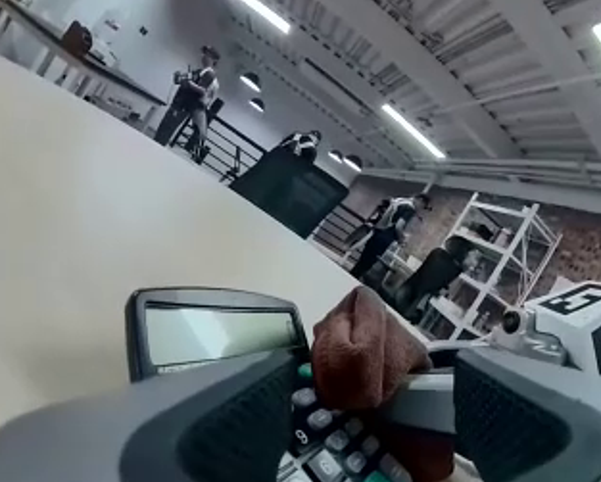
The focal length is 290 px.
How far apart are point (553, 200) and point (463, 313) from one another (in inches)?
68.09

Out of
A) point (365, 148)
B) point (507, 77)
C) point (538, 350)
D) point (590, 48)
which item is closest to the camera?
point (538, 350)

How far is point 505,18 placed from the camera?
137.7 cm

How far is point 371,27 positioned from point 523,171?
8.494 feet

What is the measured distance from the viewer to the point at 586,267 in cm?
186.0

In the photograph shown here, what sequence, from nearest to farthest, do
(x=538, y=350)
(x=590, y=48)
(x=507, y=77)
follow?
1. (x=538, y=350)
2. (x=590, y=48)
3. (x=507, y=77)

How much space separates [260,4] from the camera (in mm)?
3037

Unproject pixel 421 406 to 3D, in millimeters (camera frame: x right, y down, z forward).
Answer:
(59, 88, 132)

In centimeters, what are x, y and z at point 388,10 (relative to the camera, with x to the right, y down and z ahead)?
(88.8, -264.4, 258.9)

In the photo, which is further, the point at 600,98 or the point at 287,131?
the point at 287,131

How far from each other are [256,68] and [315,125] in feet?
4.951

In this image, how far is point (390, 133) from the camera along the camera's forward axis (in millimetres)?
4686

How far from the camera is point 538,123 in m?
2.447

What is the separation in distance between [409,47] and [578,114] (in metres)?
2.036

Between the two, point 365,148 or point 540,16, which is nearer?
point 540,16

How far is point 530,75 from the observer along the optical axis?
6.496ft

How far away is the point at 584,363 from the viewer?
112 millimetres

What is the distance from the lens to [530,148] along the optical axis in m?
2.952

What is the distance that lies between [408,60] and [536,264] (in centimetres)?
277.0

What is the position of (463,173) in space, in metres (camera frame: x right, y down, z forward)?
(2.628, -1.089, 4.094)

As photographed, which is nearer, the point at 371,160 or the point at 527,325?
the point at 527,325

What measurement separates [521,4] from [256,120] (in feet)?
14.782

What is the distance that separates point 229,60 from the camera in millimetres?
4699
